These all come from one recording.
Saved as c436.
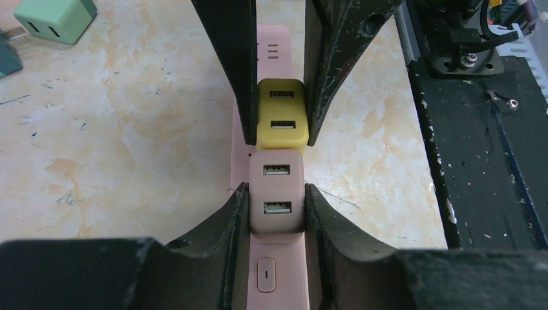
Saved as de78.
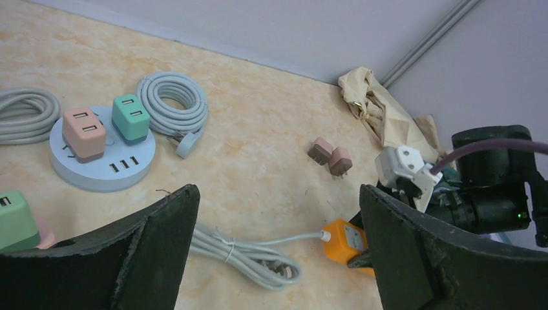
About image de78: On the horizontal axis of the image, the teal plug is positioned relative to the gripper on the left.
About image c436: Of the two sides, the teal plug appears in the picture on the left.
